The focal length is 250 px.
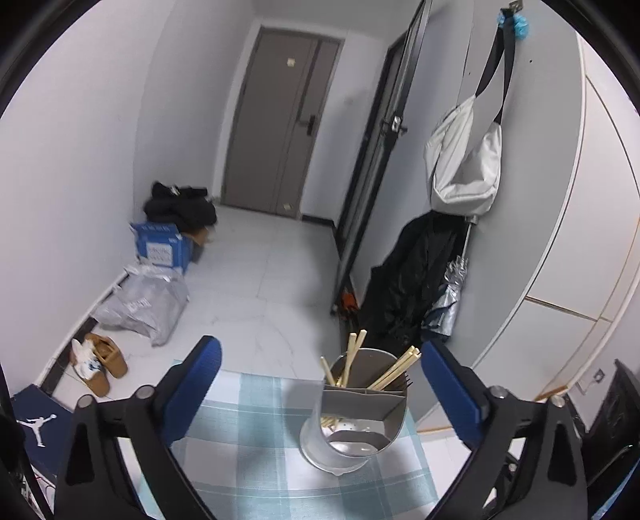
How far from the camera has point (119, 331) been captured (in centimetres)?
78.2

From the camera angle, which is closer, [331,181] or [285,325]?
[285,325]

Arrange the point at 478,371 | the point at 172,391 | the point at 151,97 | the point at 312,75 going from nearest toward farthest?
the point at 172,391 → the point at 478,371 → the point at 151,97 → the point at 312,75

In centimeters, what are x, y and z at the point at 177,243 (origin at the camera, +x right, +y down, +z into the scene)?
(-72.9, -15.3, 111.4)

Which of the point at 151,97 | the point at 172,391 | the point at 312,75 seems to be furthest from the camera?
the point at 312,75

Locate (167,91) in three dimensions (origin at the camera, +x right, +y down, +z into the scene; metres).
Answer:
(-0.821, -0.984, 0.864)

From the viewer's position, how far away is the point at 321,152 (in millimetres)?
2211

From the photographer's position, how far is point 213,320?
1.044 metres

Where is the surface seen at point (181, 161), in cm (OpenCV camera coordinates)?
(-94.9, -77.4, 138.5)

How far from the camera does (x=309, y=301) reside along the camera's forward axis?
137.1 cm

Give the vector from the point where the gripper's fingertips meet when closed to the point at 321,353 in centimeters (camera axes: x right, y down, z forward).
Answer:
(1.3, 32.1, 92.0)

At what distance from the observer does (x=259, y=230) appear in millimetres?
2049

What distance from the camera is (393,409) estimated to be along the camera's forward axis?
0.902 ft

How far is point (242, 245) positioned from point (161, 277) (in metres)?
0.787

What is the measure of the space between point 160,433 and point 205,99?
2.065m

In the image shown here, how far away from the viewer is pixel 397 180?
3.387 feet

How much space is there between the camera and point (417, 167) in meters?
0.866

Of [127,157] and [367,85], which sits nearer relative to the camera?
[127,157]

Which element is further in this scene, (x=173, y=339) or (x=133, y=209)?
(x=133, y=209)

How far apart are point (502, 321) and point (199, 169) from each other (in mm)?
2176

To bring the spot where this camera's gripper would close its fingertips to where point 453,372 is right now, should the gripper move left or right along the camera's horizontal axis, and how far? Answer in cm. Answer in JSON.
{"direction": "right", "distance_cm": 5.0}

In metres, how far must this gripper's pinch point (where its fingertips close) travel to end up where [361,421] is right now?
0.240

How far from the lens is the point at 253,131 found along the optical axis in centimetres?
206.9

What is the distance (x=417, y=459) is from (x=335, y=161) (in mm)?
2403

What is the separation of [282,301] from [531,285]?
114.7cm

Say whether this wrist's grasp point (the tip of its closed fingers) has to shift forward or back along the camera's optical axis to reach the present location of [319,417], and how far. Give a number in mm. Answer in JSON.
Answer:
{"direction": "forward", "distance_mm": 109}

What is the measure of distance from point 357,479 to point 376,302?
51.7cm
